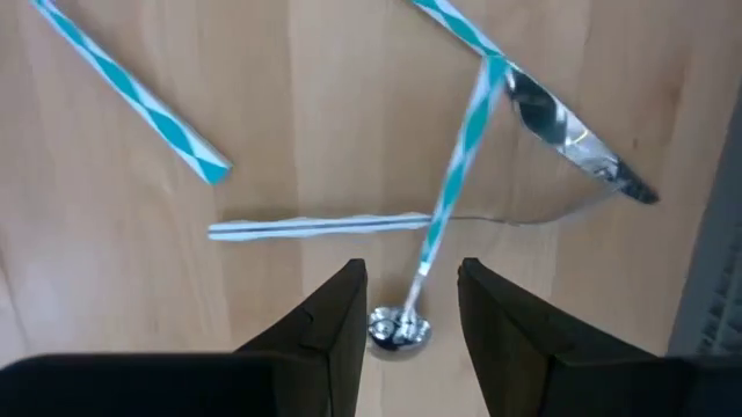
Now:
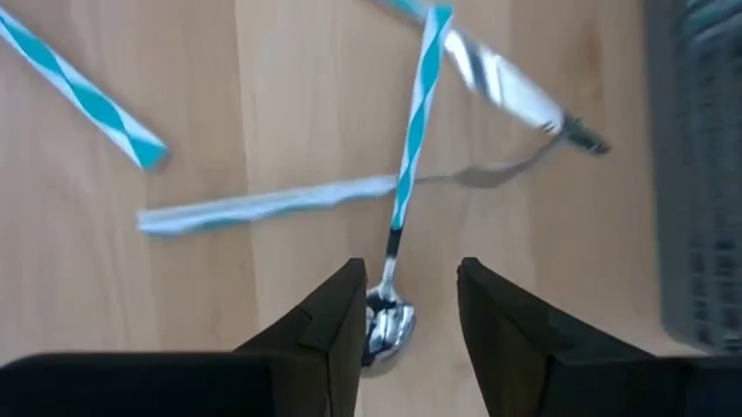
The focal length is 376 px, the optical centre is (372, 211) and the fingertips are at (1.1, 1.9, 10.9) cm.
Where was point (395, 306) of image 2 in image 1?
[416, 318]
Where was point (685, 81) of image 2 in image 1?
out of view
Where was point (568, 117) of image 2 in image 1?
[623, 167]
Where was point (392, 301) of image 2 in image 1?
[414, 315]
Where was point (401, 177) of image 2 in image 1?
[435, 220]
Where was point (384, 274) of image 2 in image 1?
[410, 292]
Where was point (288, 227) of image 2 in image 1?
[332, 246]
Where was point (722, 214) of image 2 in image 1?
out of view
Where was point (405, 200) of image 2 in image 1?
[435, 239]
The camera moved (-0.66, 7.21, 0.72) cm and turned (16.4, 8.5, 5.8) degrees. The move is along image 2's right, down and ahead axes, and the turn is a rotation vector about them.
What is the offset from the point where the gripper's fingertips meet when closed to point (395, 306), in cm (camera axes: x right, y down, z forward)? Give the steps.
Same point in image 1: (416, 318)
Lens distortion: small
With the camera's turn undone = (416, 318) rotated by (-16.4, -8.5, -5.8) degrees = (380, 444)
Disparity in y = 444 - 306 = 138 px
Pixels from centre = 444 - 211 = 233 px
Depth = (focal length · move down - pixels from centre · move ahead) / disparity = (376 · 7.21 - 233 · 0.72) / 138 = (2710.96 - 167.76) / 138 = 2543.2 / 138 = 18.4 cm
Right of the camera = (x - centre x) · depth / focal length = (395 - 372) · 18.4 / 376 = 1.1 cm
Down from the camera = (y - centre y) · depth / focal length = (306 - 211) · 18.4 / 376 = 4.6 cm
From the fingertips = (right, down, depth) - fingertips = (1.1, 4.6, 18.4) - (1.1, 1.9, 10.9) = (0.0, 2.7, 7.5) cm
Would the fingertips close on that exact spot? no
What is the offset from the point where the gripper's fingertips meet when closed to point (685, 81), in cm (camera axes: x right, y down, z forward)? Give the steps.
Same point in image 1: out of view, so can't triangulate
Estimated depth ≈ 17.6 cm
Right of the camera ≈ 14.9 cm
Down from the camera ≈ -6.2 cm
From the fingertips = (right, down, depth) - fingertips = (14.9, -6.2, 17.6) - (1.1, 1.9, 10.9) = (13.8, -8.1, 6.7) cm
Would the fingertips close on that exact spot? no
